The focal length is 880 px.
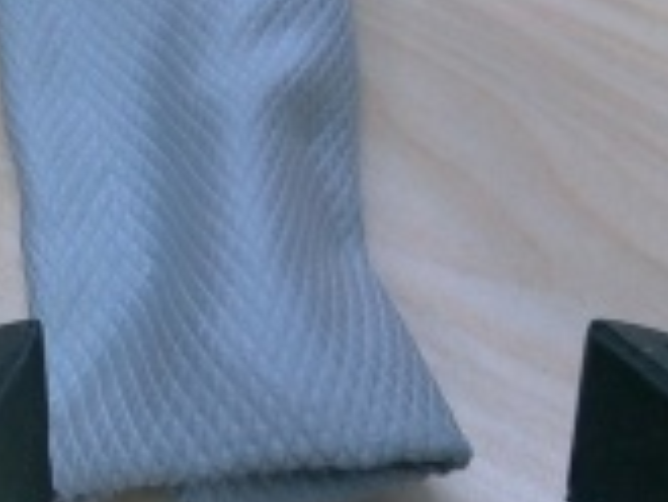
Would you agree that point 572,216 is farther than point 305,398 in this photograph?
Yes

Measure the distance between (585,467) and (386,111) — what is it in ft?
0.31

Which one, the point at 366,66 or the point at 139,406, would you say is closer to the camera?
the point at 139,406

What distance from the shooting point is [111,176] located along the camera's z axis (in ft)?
0.53

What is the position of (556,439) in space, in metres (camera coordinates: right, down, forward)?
(0.037, 0.032, 0.151)

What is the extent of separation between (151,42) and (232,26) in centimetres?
2.1

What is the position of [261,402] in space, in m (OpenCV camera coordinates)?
(-0.010, 0.021, 0.121)

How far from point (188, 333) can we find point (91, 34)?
0.07 m

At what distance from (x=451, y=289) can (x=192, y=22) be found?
0.07 m

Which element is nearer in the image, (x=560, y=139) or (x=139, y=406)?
(x=139, y=406)

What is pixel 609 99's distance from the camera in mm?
181

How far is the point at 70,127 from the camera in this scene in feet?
0.54

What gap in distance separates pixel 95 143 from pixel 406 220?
0.196 ft

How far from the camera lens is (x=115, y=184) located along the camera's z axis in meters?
0.16

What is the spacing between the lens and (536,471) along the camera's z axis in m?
0.15

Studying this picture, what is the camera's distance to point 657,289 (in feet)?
0.54

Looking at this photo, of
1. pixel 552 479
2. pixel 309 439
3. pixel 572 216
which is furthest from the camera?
pixel 572 216

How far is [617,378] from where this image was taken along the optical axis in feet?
0.31

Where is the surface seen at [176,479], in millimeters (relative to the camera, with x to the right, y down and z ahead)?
(-22, 32, 119)

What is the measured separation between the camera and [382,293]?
0.15m

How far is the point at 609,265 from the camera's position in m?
0.17

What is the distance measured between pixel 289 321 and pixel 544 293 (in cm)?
5.7

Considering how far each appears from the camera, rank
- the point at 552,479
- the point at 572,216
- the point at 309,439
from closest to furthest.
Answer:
1. the point at 309,439
2. the point at 552,479
3. the point at 572,216
